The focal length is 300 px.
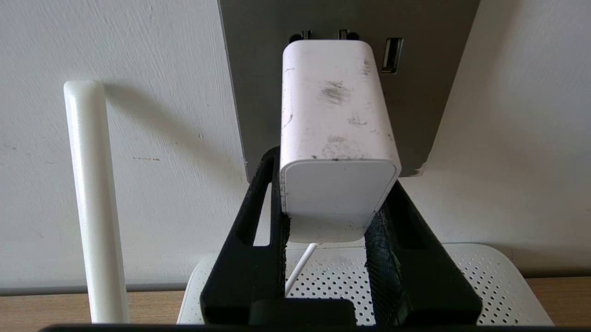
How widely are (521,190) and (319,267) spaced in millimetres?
133

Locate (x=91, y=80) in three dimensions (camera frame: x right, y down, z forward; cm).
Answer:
(-8.2, -3.6, 11.9)

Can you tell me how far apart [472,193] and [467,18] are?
0.349 feet

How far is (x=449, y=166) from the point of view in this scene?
0.521 ft

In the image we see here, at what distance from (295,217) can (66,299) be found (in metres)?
0.226

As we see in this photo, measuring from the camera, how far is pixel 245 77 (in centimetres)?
11.3

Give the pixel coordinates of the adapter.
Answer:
[335,133]

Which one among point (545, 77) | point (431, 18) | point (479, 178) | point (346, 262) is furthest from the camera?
point (346, 262)

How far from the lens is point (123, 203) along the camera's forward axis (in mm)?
171

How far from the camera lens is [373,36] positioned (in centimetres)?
10.4

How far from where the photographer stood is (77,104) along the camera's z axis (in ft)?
0.381

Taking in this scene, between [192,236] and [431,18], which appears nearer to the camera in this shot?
[431,18]

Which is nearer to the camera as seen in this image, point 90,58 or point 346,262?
point 90,58

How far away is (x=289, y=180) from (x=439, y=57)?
7.7cm

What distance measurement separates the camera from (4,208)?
172 mm

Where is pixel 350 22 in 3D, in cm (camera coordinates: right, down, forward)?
(1.8, -5.0, 10.1)

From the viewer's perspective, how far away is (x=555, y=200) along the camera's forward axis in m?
0.179

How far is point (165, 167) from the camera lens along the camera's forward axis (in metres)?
0.154

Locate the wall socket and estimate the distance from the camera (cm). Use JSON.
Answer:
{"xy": [350, 19], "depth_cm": 10.0}
